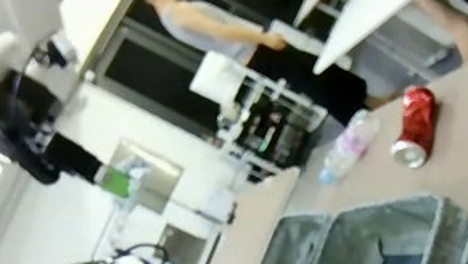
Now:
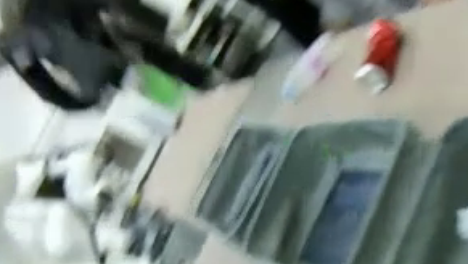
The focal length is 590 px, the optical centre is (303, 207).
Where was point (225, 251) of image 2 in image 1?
out of view
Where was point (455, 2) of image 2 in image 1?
out of view
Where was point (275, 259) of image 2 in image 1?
out of view
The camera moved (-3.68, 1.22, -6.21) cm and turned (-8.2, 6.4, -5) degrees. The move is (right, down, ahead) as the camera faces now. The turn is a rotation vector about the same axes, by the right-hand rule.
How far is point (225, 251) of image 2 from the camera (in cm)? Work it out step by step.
Same point in image 1: out of view, so can't triangulate
Estimated depth ≈ 116.7 cm
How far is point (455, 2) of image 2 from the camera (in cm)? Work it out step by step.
Same point in image 1: out of view, so can't triangulate
Estimated depth ≈ 85.0 cm
